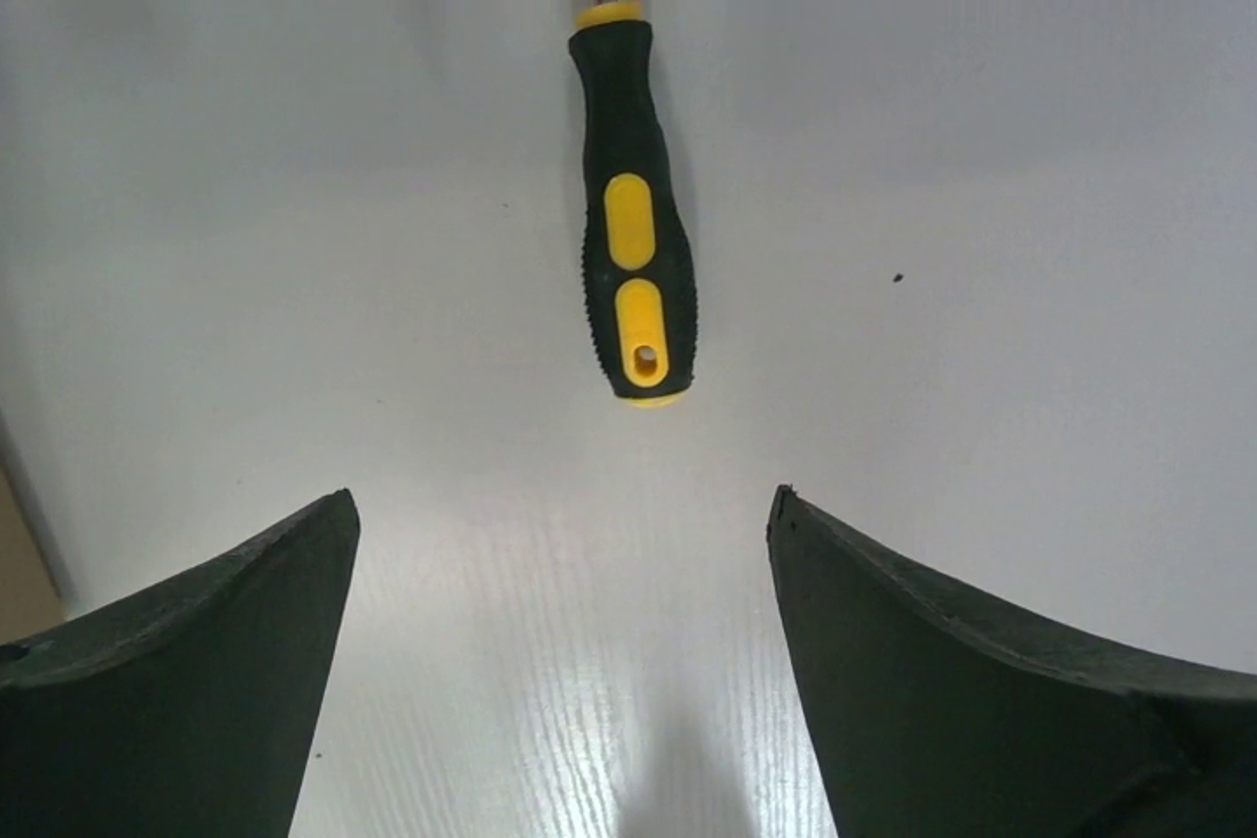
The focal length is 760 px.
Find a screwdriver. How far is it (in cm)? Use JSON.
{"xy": [636, 248], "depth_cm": 19.2}
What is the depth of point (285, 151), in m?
0.22
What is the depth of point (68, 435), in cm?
25.1
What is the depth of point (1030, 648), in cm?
7.4
